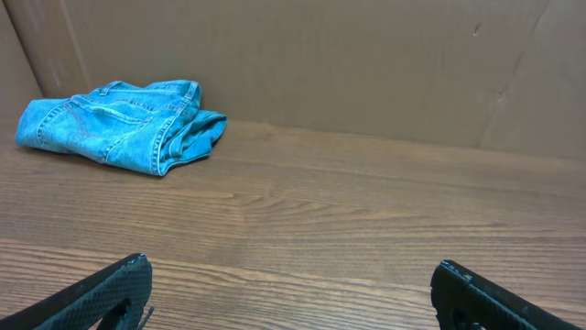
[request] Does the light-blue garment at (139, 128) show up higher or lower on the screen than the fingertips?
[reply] In the 2D image, the light-blue garment at (139, 128) appears higher than the fingertips.
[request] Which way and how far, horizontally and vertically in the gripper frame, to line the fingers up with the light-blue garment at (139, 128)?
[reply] It's 23.2 centimeters to the left and 7.3 centimeters down in the gripper's frame.
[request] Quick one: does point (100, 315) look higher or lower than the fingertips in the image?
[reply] Point (100, 315) is lower in the image.
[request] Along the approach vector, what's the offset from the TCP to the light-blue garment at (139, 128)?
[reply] 35.1 centimeters along the approach axis.
